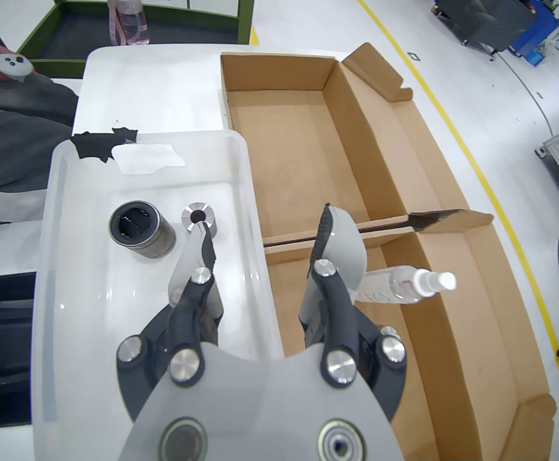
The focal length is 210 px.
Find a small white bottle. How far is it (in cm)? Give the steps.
Pixel: (400, 283)
Edge pixels: (406, 265), (406, 303)
Apparent size = 303 − 265 = 38 px
True size ≈ 3.9 cm
Distance from the camera = focal length × true size / apparent size = 210 × 3.9 / 38 = 21.6 cm
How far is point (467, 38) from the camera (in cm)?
213.1
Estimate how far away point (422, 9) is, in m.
2.327
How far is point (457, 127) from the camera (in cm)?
152.8
